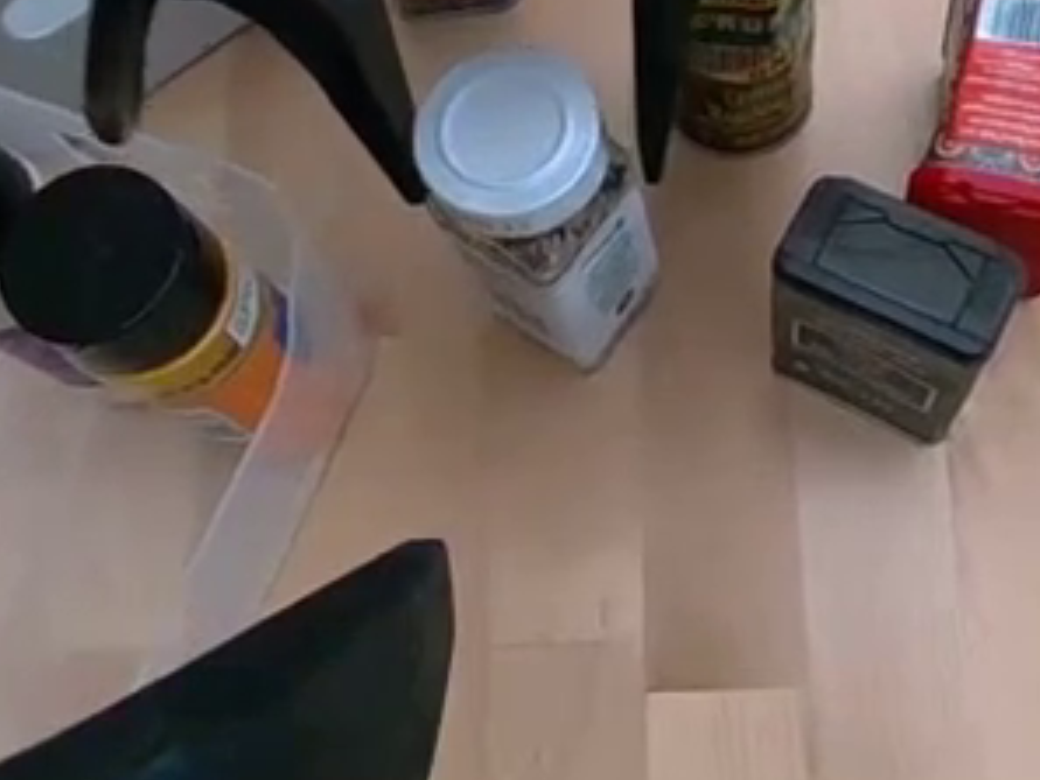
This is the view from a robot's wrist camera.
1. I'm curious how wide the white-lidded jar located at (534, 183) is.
Approx. 4.7 cm
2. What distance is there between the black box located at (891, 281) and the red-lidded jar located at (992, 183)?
Approx. 4.6 cm
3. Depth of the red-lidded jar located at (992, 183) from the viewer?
Approx. 29.8 cm
